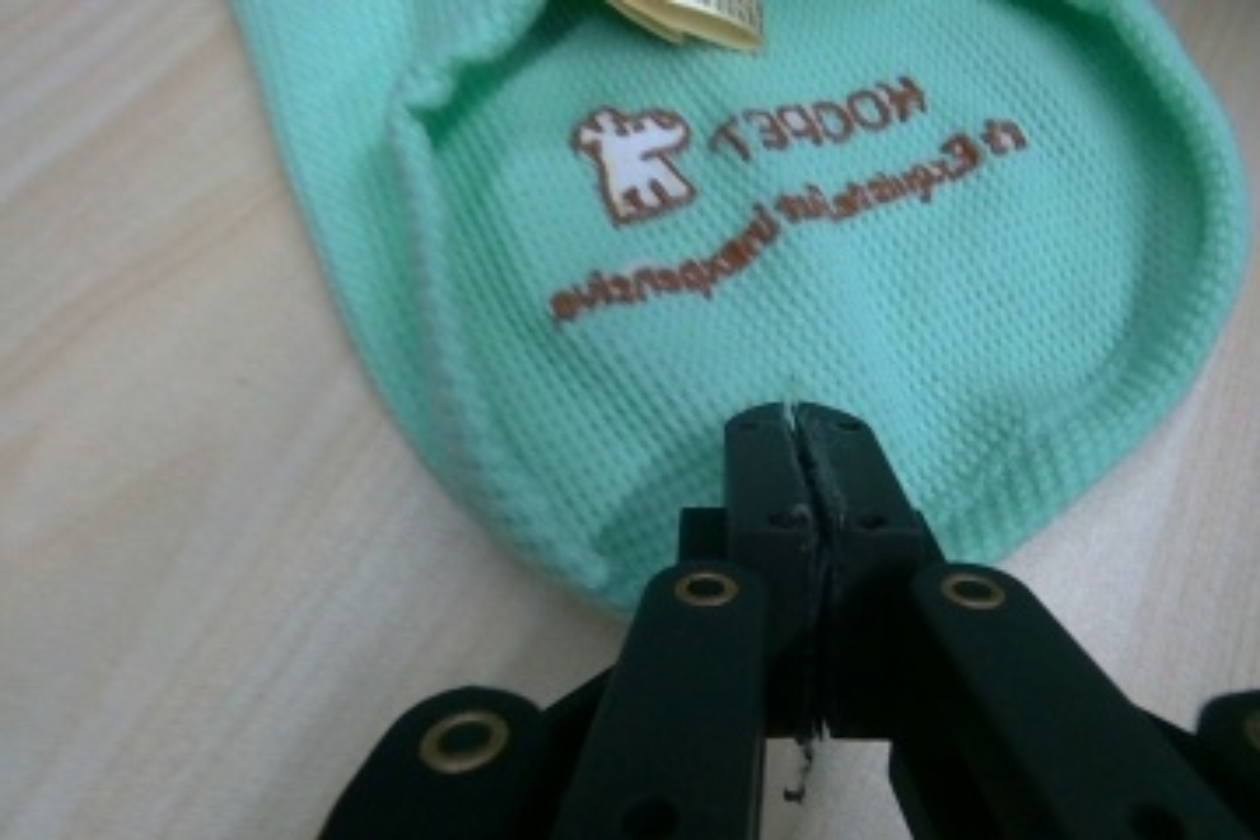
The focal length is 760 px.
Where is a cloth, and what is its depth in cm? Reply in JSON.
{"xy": [806, 225], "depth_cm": 11.0}
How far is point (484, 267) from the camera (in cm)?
10.6
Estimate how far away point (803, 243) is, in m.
0.108
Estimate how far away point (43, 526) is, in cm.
10.3
